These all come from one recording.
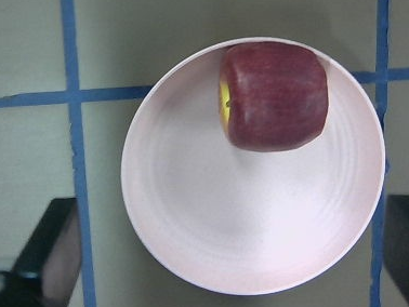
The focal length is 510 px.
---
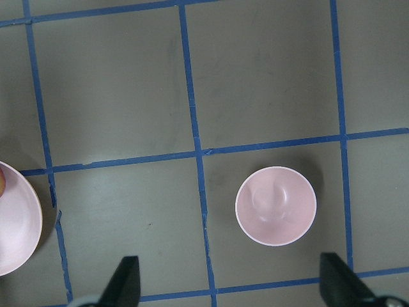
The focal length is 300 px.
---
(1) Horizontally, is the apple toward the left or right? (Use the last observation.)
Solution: left
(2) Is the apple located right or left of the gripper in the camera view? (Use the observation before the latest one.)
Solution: right
